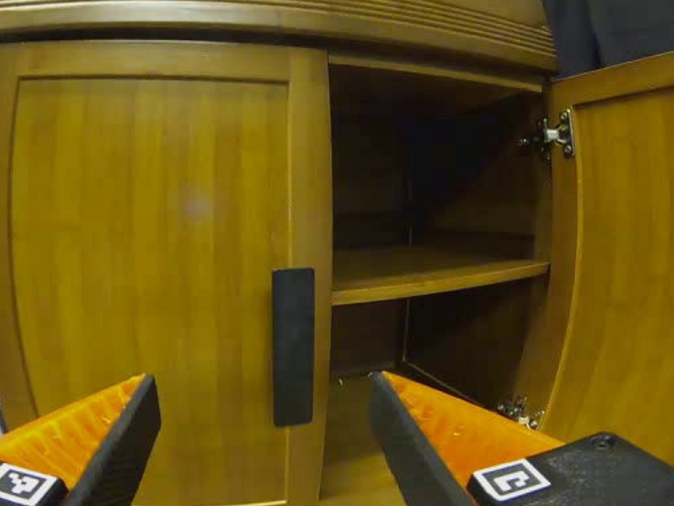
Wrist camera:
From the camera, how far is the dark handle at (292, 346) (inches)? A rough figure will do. roughly 12 in
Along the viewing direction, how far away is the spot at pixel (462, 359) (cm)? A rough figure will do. roughly 62 cm
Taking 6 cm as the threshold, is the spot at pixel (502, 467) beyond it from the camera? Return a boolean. true
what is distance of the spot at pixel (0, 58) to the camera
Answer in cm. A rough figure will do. roughly 20 cm
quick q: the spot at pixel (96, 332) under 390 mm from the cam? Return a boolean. true
